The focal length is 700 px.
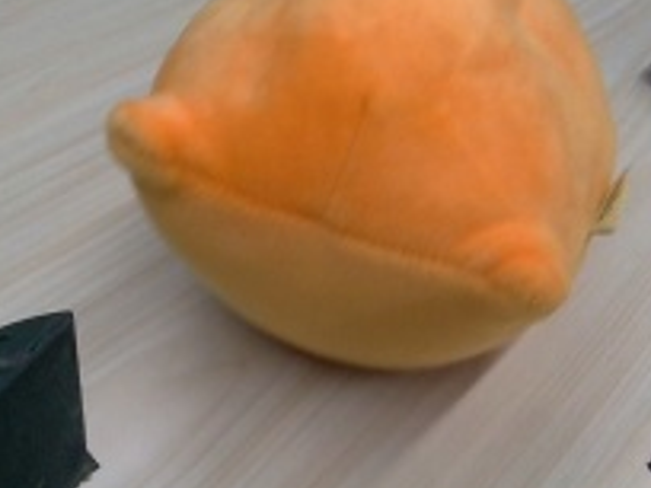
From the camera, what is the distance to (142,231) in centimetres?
25.3

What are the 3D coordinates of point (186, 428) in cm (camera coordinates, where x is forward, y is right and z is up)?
(19.3, -4.0, -5.3)

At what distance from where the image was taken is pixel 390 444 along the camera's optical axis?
0.191 m

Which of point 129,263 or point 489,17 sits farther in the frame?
point 129,263

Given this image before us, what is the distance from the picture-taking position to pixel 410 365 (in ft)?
0.580

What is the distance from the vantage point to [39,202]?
0.867 ft

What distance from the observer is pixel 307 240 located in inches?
5.89

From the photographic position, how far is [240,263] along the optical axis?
161 millimetres

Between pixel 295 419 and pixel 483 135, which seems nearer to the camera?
pixel 483 135

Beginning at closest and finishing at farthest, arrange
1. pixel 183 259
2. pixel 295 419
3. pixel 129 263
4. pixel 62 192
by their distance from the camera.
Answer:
pixel 183 259
pixel 295 419
pixel 129 263
pixel 62 192

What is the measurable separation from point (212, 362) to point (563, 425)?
105 mm

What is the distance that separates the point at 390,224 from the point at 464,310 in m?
0.025

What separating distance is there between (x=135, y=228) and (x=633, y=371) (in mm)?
176

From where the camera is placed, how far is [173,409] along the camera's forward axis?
19.7cm

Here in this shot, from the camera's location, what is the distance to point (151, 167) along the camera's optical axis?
154 millimetres

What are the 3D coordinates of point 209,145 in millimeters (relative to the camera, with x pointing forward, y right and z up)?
(151, -25, 21)

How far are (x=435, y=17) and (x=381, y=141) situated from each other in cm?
3.1

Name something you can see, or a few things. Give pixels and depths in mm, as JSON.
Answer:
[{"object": "orange round plush toy", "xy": [384, 141], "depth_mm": 145}]
